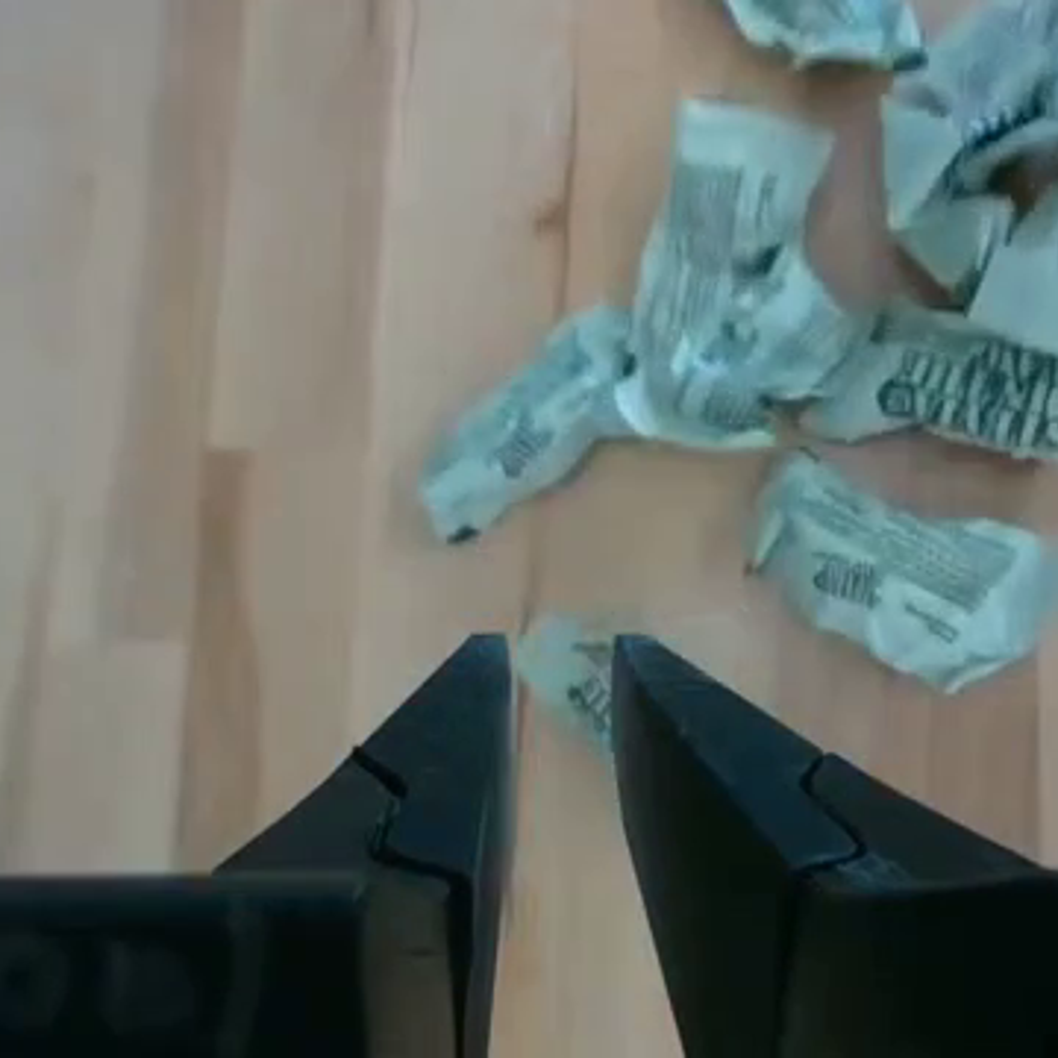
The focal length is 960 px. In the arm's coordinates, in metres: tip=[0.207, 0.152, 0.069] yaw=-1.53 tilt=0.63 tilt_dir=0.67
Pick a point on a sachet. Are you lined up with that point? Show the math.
Sachet: pixel (574, 677)
Going straight down, the gripper lands at: (713, 676)
Gap right in the image: about -0.027 m
Gap up in the image: about 0.000 m
Image right, in the arm's axes = (cos(yaw), sin(yaw)) = (cos(-1.53), sin(-1.53)) = (0.041, -0.999)
Image up, in the arm's axes = (-sin(yaw), cos(yaw)) = (0.999, 0.041)
Move = gap right * image right + gap up * image up = -0.027 * (0.041, -0.999) + 0.000 * (0.999, 0.041) = (-0.001, 0.027) m
New position = tip + move = (0.207, 0.152) + (-0.001, 0.027) = (0.206, 0.179) m
Length of the move = sqrt((-0.001)^2 + 0.027^2) = 0.027 m
Lined up (within 0.02 m)? 0.027 >= 0.02, so no
